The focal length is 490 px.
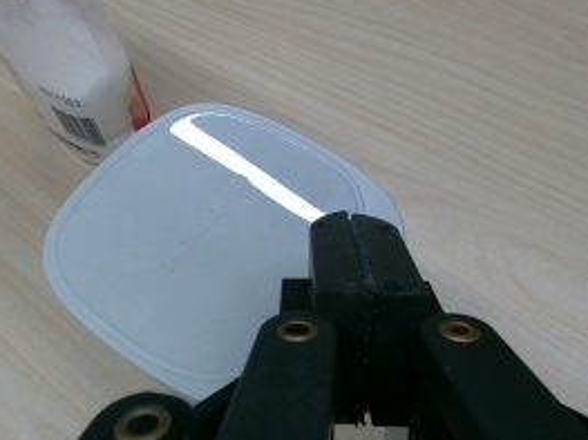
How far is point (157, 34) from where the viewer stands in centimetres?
34.2

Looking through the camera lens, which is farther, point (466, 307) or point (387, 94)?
point (387, 94)

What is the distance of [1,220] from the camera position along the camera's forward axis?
0.270 meters

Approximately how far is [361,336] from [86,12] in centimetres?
17.9

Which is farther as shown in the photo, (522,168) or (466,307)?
(522,168)

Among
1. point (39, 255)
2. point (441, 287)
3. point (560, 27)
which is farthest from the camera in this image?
point (560, 27)

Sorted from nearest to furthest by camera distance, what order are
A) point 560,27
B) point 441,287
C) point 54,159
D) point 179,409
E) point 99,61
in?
1. point 179,409
2. point 99,61
3. point 441,287
4. point 54,159
5. point 560,27

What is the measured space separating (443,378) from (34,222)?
0.856ft

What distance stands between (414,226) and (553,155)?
94mm

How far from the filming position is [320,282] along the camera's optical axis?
0.271 ft

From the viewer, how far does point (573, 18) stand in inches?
12.80

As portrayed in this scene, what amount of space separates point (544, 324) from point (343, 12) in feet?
0.801

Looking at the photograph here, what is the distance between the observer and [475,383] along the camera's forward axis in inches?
2.38

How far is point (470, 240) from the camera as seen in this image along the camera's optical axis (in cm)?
24.5

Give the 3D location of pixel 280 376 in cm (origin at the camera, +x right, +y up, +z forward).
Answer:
(-0.2, -2.0, 6.3)

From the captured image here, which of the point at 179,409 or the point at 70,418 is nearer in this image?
the point at 179,409

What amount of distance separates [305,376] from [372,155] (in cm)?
22.5

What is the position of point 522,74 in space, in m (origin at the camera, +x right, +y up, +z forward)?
(0.144, 0.092, 0.302)

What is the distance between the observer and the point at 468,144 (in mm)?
277

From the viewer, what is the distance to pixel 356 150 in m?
0.279

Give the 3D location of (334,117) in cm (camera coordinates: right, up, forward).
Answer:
(2.5, 6.2, 29.3)

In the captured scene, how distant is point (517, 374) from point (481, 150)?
0.233 metres

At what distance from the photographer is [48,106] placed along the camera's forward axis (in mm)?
231
